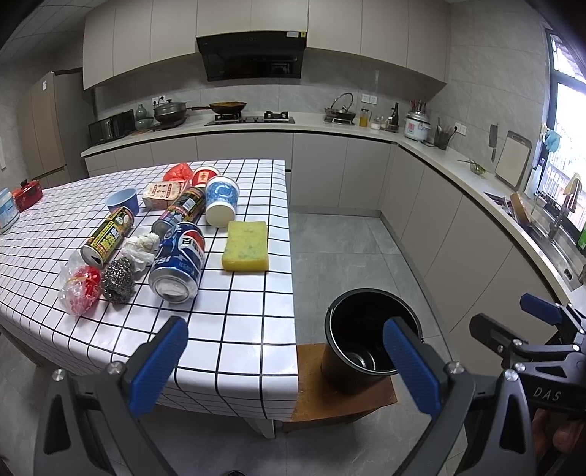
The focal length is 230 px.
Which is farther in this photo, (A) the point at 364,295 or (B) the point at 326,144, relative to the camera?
(B) the point at 326,144

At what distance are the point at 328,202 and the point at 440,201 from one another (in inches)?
40.84

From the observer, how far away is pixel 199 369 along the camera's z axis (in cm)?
20.2

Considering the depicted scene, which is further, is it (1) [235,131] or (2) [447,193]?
(1) [235,131]

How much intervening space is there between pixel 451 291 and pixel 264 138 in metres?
1.664

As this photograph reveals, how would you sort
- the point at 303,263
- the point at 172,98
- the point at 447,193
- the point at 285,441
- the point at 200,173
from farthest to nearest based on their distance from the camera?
the point at 172,98 > the point at 303,263 > the point at 447,193 > the point at 285,441 > the point at 200,173

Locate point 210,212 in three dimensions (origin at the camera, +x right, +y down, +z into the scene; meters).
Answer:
(-0.141, -0.045, 0.382)

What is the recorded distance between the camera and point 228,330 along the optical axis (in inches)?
9.69

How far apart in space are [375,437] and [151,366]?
1.141 metres

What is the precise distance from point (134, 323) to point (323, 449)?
96.5 centimetres

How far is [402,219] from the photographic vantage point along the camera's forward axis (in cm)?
171.3

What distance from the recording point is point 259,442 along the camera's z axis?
2.274ft

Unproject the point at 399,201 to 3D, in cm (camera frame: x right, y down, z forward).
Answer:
(86.2, -30.3, 173.5)

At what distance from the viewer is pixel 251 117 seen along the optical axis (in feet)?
5.924

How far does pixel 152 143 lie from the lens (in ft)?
5.205

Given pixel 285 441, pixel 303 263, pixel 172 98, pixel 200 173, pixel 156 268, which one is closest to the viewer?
pixel 156 268

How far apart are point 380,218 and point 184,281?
218.5 cm

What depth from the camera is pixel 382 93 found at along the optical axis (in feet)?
6.263

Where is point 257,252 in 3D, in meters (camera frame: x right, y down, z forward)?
(-0.051, 0.020, 0.329)

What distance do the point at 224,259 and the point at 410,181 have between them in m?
1.640

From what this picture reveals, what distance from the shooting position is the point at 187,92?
71.45 inches

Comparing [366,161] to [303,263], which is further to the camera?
[366,161]

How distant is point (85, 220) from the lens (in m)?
0.419
